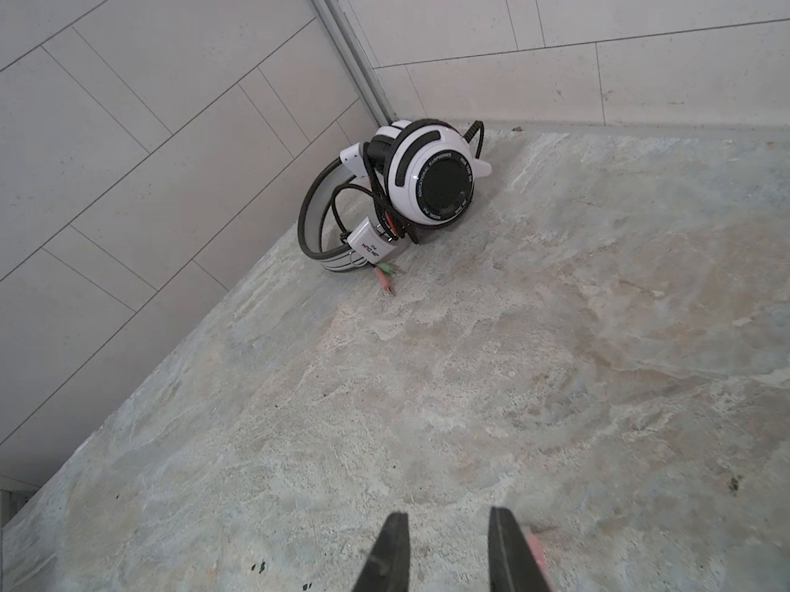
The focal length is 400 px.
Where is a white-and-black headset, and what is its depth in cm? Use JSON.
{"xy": [417, 152], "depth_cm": 39.1}
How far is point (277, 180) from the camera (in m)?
0.645
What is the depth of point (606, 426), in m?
0.263
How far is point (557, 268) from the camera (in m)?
0.355
